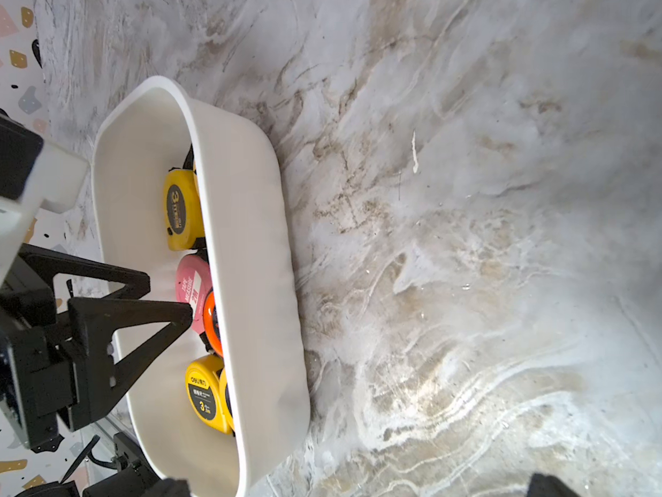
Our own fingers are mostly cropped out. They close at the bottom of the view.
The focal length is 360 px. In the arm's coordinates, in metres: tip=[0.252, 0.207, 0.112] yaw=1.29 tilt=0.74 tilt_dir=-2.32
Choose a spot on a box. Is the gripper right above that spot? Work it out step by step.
Box: at (245, 249)
Spot straight below the gripper: (494, 380)
Gap right in the image ≈ -0.124 m
Gap up in the image ≈ 0.054 m
Image right, in the arm's axes = (cos(yaw), sin(yaw)) = (cos(1.29), sin(1.29)) = (0.277, 0.961)
Image up, in the arm's axes = (-sin(yaw), cos(yaw)) = (-0.961, 0.277)
Move = gap right · image right + gap up · image up = -0.124 · (0.277, 0.961) + 0.054 · (-0.961, 0.277) = (-0.086, -0.104) m
Goal = tip + move = (0.252, 0.207) + (-0.086, -0.104) = (0.166, 0.103) m
Distance to move = √((-0.086)² + (-0.104)²) = 0.135 m
Lined up (within 0.02 m)? 0.135 ≥ 0.02, so no
